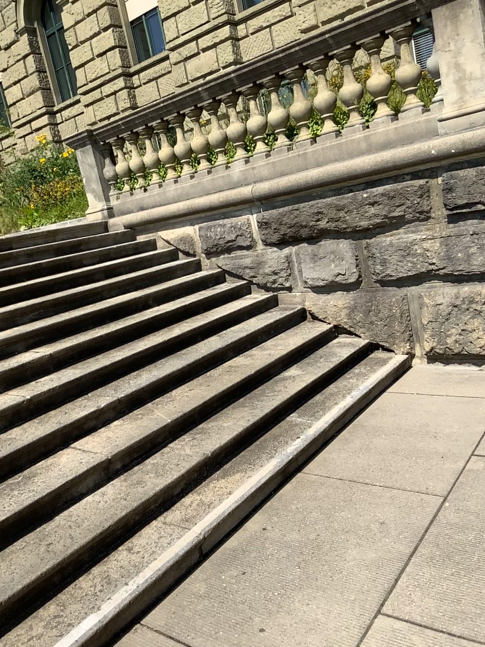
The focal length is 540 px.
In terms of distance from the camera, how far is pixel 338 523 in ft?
8.59

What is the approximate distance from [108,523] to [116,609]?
460mm

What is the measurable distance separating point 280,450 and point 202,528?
84 centimetres

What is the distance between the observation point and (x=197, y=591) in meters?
2.33

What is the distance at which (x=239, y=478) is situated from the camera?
299 centimetres

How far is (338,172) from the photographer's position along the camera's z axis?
15.2 ft

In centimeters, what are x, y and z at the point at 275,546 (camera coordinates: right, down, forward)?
(16, 109, 255)

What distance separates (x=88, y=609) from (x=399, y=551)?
4.36 feet

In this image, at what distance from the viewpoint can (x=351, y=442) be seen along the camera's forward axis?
3.44m

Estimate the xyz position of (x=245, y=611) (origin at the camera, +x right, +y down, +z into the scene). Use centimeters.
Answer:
(2, 119, 216)

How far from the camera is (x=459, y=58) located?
3.89 m

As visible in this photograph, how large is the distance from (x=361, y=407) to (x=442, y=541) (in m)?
1.65

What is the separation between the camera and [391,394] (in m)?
4.09

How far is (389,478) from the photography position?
9.64 ft

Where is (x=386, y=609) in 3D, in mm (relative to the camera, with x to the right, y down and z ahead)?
(545, 1098, 2018)

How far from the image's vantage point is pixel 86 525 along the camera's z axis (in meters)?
2.52
